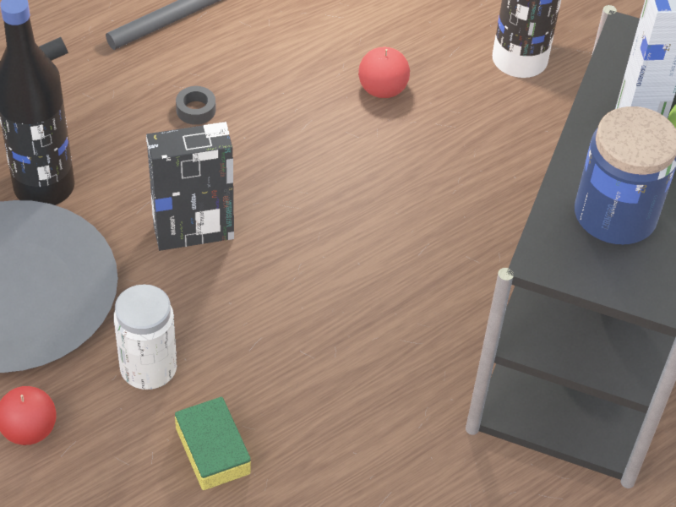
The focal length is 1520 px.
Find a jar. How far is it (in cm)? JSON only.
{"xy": [626, 175], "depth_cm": 142.1}
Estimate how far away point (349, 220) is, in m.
1.875
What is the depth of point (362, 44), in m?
2.069
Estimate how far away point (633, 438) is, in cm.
168.4
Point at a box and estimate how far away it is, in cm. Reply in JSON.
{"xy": [192, 185], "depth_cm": 175.3}
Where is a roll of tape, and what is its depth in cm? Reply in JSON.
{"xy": [195, 114], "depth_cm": 194.8}
